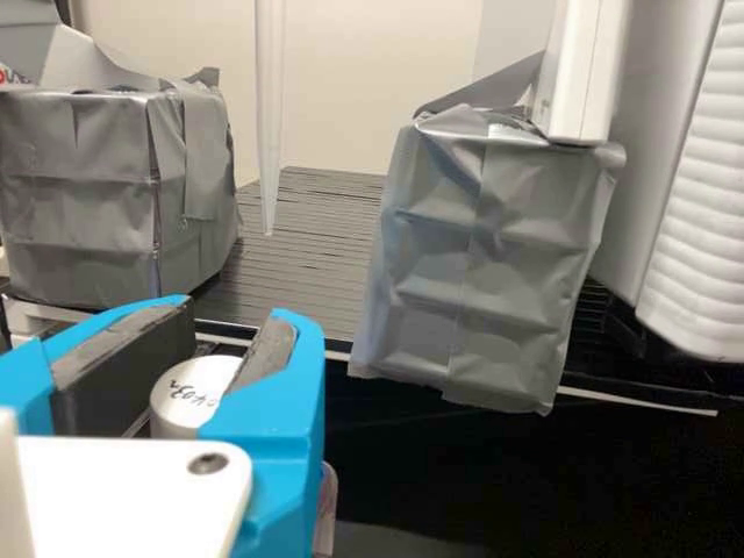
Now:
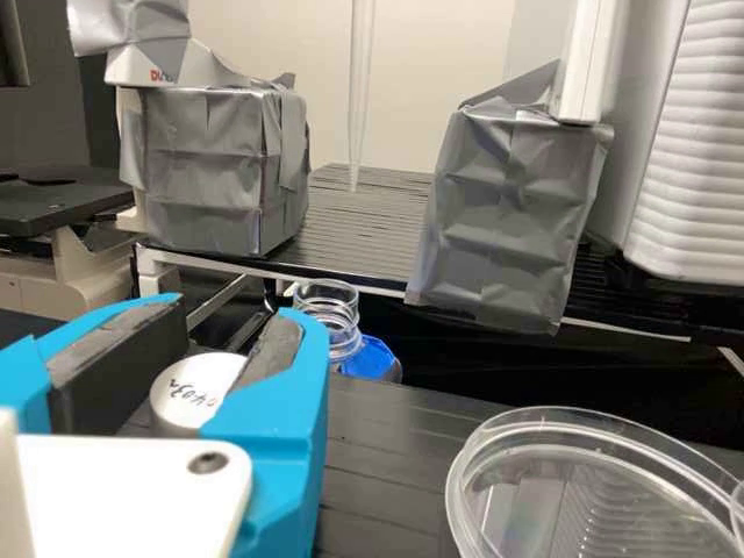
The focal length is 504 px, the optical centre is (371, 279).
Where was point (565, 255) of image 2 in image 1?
[559, 319]
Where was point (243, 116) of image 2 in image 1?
[123, 130]
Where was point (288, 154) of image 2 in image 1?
[199, 174]
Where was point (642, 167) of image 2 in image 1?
[661, 196]
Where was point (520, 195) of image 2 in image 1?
[496, 241]
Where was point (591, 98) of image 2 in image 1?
[594, 110]
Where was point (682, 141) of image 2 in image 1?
[725, 169]
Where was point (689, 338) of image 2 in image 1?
[716, 412]
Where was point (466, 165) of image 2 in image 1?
[422, 200]
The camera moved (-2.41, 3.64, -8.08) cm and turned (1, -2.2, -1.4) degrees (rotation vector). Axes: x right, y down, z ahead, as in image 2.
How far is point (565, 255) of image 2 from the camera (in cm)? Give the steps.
Same point in image 1: (559, 319)
Lens distortion: small
With the camera's turn undone = (559, 319) rotated by (-1, 2.2, 1.4) degrees = (581, 333)
Parallax in y = 333 - 255 = 78 px
Pixels from centre = 333 - 279 = 54 px
Depth = (focal length * move down - pixels from centre * move ahead) / parallax = (504 * 3.64 - 54 * (-8.08)) / 78 = (1834.56 - (-436.32)) / 78 = 2270.88 / 78 = 29.1 cm
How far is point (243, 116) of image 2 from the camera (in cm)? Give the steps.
Same point in image 1: (123, 130)
Lens distortion: small
With the camera's turn undone = (123, 130) rotated by (-1, 2.2, 1.4) degrees = (151, 136)
Parallax in x = 151 - 243 = -92 px
Pixels from centre = 151 - 371 = -220 px
Depth = (focal length * move right - pixels from centre * move ahead) / parallax = (504 * (-2.41) - (-220) * (-8.08)) / (-92) = (-1214.64 - 1777.6) / (-92) = -2992.24 / (-92) = 32.5 cm
